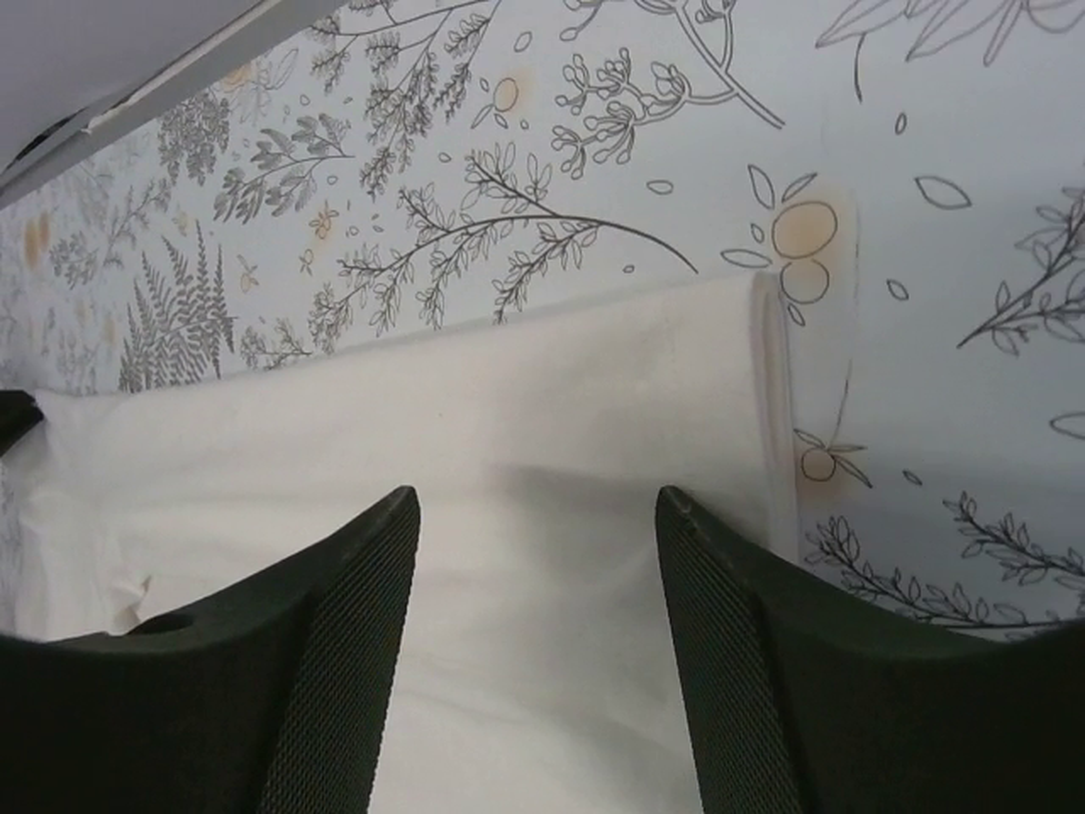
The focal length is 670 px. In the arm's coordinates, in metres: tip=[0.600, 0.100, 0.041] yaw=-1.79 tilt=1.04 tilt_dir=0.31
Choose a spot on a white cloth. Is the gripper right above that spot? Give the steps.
White cloth: at (536, 431)
Going straight down, the gripper lands at: (595, 489)
Error right in the picture ≈ -0.018 m
Error up in the picture ≈ 0.013 m
Picture right, in the arm's axes = (cos(yaw), sin(yaw)) = (cos(-1.79), sin(-1.79)) = (-0.217, -0.976)
Picture up, in the arm's axes = (-sin(yaw), cos(yaw)) = (0.976, -0.217)
Move = error right * picture right + error up * picture up = -0.018 * (-0.217, -0.976) + 0.013 * (0.976, -0.217) = (0.017, 0.015) m
Goal = tip + move = (0.600, 0.100) + (0.017, 0.015) = (0.617, 0.115) m
Length of the move = sqrt(0.017^2 + 0.015^2) = 0.023 m
Lined up (within 0.02 m)? 0.023 >= 0.02, so no
